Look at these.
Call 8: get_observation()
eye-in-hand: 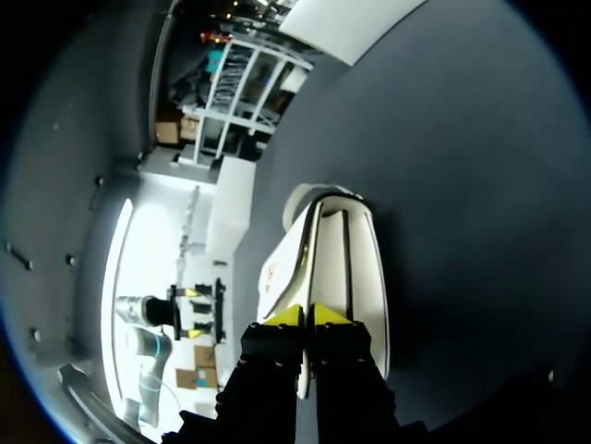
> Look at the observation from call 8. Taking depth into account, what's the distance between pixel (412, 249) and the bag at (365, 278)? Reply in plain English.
Roughly 0.05 m in a straight line.
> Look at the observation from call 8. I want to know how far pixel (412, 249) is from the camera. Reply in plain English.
I'd estimate 0.13 m.
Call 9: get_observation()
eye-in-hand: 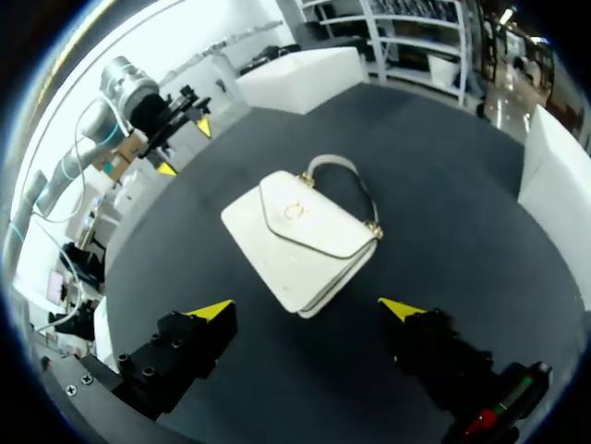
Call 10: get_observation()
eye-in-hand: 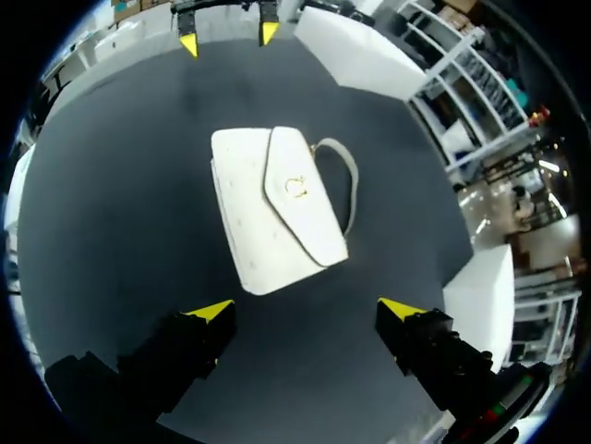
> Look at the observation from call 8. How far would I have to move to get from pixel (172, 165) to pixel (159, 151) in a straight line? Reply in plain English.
Approximately 0.53 m.
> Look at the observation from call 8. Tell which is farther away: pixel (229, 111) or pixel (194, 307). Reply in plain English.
It's pixel (229, 111).
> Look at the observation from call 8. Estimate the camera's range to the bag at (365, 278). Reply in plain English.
Roughly 0.13 m.
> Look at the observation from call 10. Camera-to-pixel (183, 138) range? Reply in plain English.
Maybe 0.24 m.
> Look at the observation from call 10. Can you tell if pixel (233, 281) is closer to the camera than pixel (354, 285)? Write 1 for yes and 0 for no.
1
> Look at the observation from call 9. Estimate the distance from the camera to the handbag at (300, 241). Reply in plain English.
Somewhere near 0.22 m.
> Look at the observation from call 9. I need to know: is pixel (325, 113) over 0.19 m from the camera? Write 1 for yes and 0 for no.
1
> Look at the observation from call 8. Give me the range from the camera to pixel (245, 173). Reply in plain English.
The depth is 0.74 m.
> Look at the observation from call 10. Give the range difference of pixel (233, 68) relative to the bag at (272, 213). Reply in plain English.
Looks like 0.10 m.
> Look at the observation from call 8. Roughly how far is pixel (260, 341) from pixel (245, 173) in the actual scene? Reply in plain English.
Looks like 0.75 m.
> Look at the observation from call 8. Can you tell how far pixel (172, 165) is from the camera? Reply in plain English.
Maybe 2.96 m.
